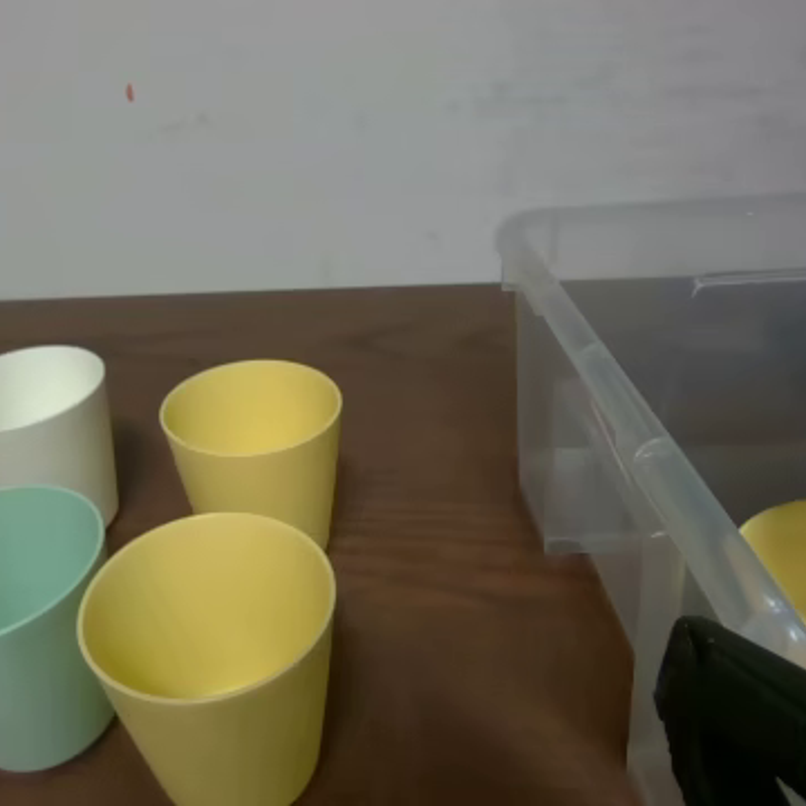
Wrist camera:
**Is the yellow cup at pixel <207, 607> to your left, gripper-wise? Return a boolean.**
true

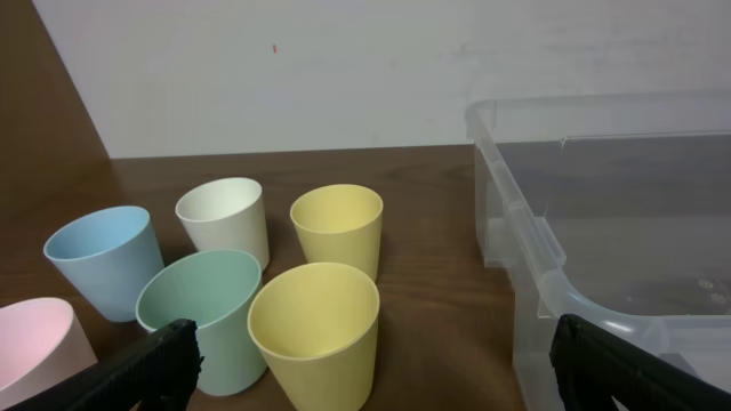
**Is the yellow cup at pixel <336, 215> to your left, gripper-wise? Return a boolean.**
true

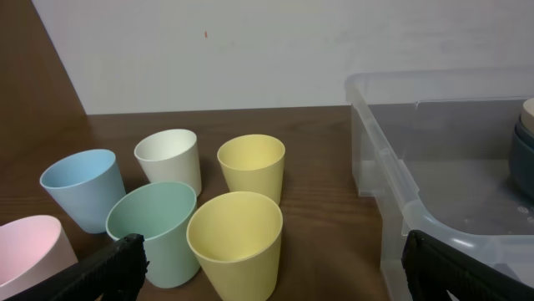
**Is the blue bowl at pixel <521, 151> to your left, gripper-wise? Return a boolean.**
false

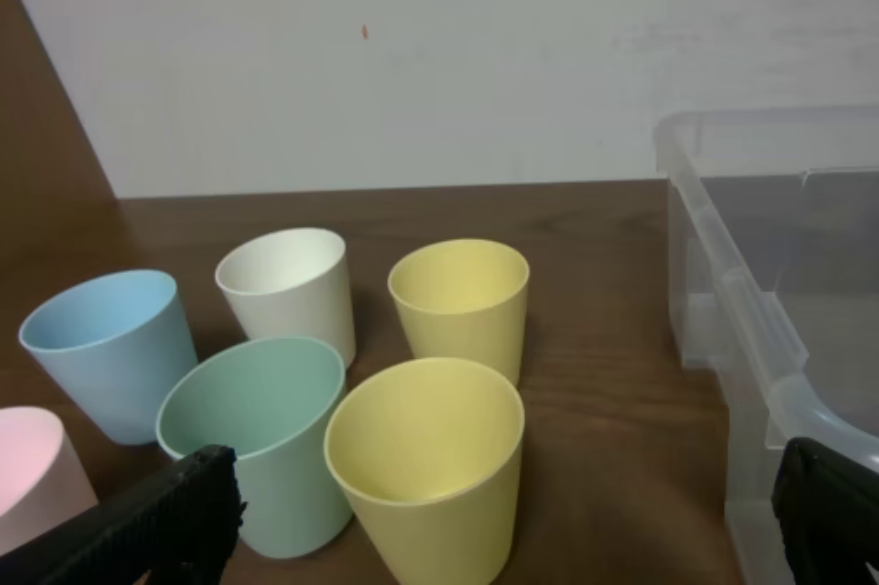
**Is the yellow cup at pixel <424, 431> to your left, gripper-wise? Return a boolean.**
true

